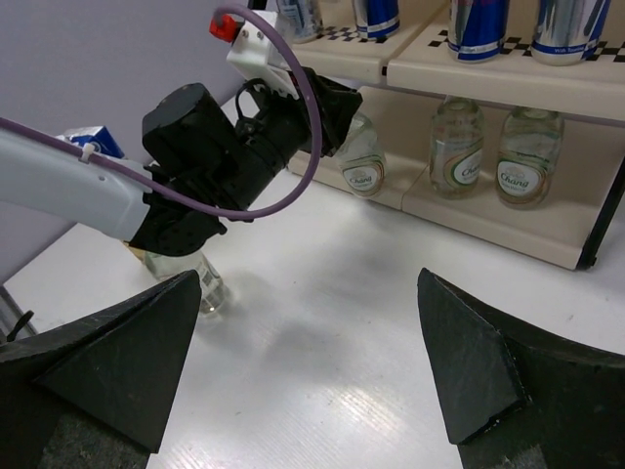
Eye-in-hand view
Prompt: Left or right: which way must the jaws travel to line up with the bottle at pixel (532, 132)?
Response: Right, judging by the image.

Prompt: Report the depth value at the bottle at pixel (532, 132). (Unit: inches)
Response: Around 16.3 inches.

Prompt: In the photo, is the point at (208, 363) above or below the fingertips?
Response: In the photo, the point at (208, 363) is below the fingertips.

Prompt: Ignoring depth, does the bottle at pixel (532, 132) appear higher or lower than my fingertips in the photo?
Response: The bottle at pixel (532, 132) is higher in the photo.

